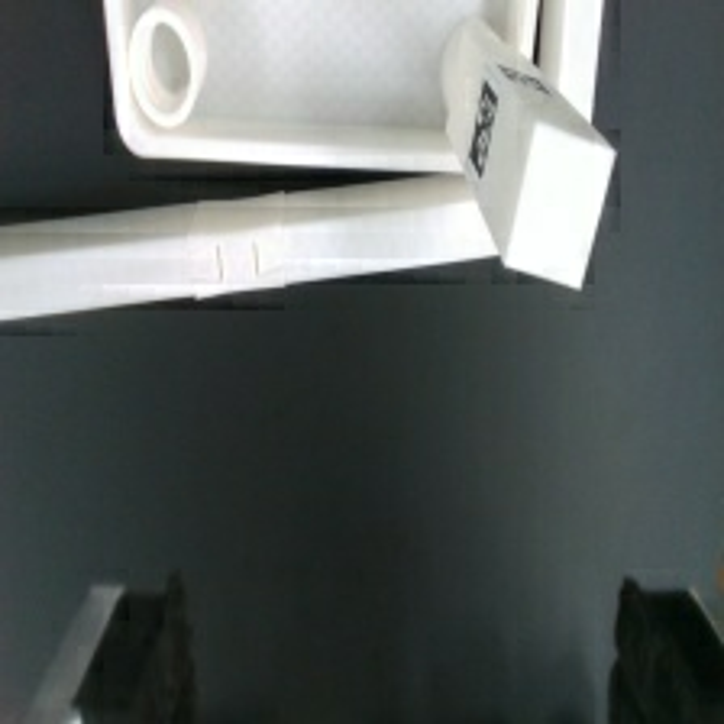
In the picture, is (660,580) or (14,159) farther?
(660,580)

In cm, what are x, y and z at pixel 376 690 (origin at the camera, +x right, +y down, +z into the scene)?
(0.8, 15.8, 43.0)

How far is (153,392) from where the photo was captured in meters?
0.34

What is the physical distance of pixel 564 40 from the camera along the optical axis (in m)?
0.27

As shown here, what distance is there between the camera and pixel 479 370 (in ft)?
1.16

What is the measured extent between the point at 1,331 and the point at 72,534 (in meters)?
0.09

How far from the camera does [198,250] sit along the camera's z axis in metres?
0.28

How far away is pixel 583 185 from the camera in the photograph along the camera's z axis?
179 millimetres

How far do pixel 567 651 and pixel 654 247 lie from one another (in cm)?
20.8

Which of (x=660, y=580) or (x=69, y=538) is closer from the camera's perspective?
(x=69, y=538)

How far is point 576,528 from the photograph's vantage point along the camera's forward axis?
0.40 metres

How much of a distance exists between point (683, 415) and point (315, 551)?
27.8cm

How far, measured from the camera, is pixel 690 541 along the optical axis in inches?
16.24

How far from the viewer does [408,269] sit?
1.073 ft

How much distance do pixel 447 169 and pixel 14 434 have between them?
294 mm

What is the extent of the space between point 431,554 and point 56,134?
293 millimetres

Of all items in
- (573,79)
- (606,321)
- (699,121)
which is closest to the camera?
(573,79)

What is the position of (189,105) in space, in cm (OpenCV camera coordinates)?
(-9.0, -7.1, 25.8)

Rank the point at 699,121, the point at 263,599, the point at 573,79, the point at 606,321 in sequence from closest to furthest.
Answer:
the point at 573,79 < the point at 699,121 < the point at 606,321 < the point at 263,599

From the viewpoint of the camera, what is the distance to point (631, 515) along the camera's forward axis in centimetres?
40.0

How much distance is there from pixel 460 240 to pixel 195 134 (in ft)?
0.49

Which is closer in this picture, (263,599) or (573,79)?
(573,79)

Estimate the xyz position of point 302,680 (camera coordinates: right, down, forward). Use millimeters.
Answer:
(-53, 149, 419)
